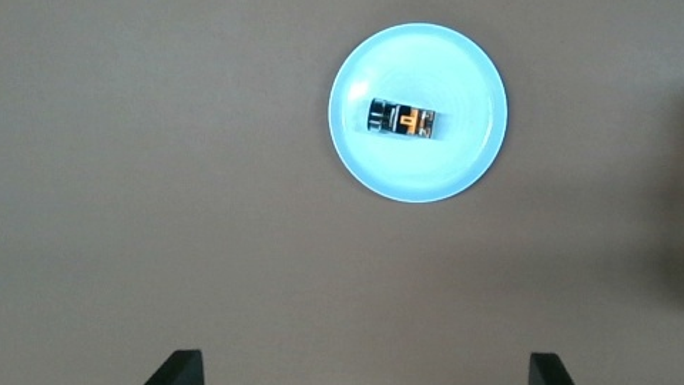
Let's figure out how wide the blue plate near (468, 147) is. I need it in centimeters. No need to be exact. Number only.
19
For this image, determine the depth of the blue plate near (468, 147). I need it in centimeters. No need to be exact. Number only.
59
